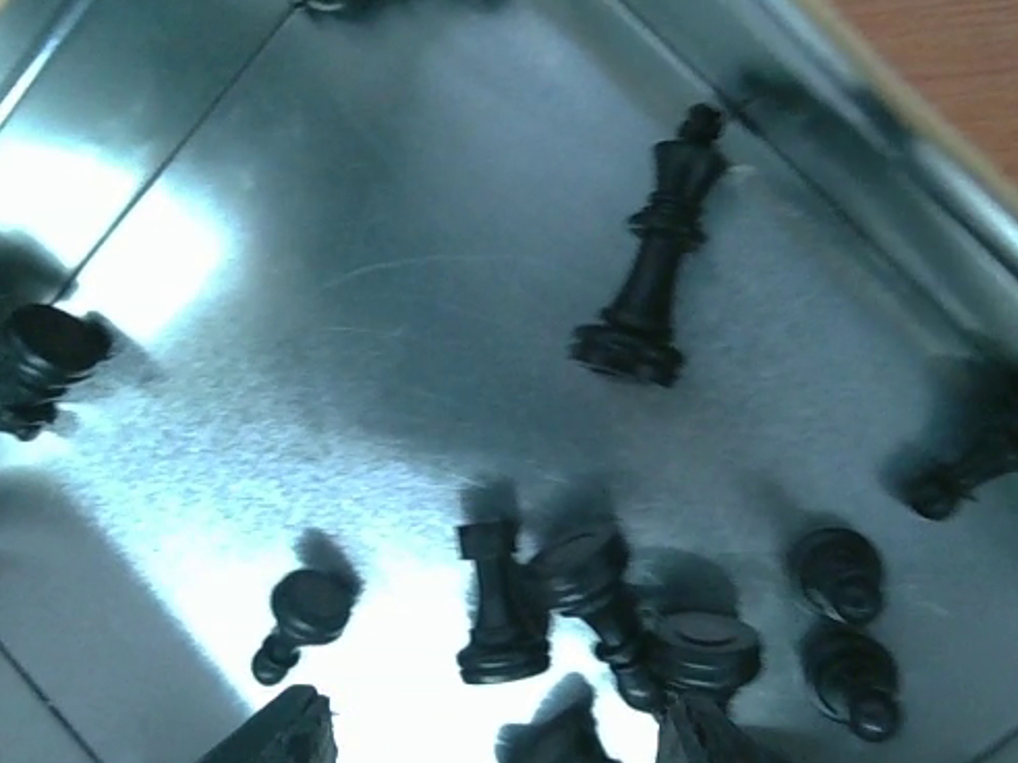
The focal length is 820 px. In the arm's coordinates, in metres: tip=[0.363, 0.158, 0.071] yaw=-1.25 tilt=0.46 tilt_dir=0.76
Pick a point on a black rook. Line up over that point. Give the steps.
Black rook: pixel (498, 608)
Spot straight below the gripper: (559, 621)
Gap right in the image ≈ -0.011 m
Gap up in the image ≈ 0.001 m
Image right, in the arm's axes = (cos(yaw), sin(yaw)) = (cos(-1.25), sin(-1.25)) = (0.315, -0.949)
Image up, in the arm's axes = (-sin(yaw), cos(yaw)) = (0.949, 0.315)
Move = gap right × image right + gap up × image up = -0.011 × (0.315, -0.949) + 0.001 × (0.949, 0.315) = (-0.003, 0.011) m
New position = tip + move = (0.363, 0.158) + (-0.003, 0.011) = (0.360, 0.169) m
Length of the move = √((-0.003)² + 0.011²) = 0.011 m
Lined up to begin with (within 0.02 m)? 0.011 < 0.02, so yes
